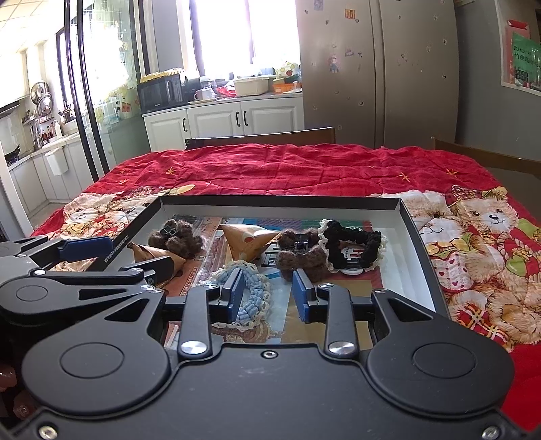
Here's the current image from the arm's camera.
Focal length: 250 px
Q: How far from the camera would you say point column 362, row 226 is (cm)?
A: 27.9 centimeters
Q: How far is point column 184, row 283 from where the picture was taken (cm)?
A: 23.5 centimeters
Q: Find the distance between point column 372, row 143 and point column 305, row 133. [cm]
A: 78.8 centimeters
Q: What depth does the camera see point column 198, row 198 at (cm)?
A: 32.7 centimeters
Q: Give the 3D distance separating point column 184, row 283 and point column 198, row 198. [cm]
A: 12.9 centimeters
Q: I want to know how far point column 372, row 143 is from the camera. [cm]
A: 128.1 centimeters
Q: What is the depth value of point column 305, row 133 (cm)?
A: 67.4 centimeters
Q: What's the distance to point column 267, row 154 from the camera position (cm)?
A: 53.2 centimeters
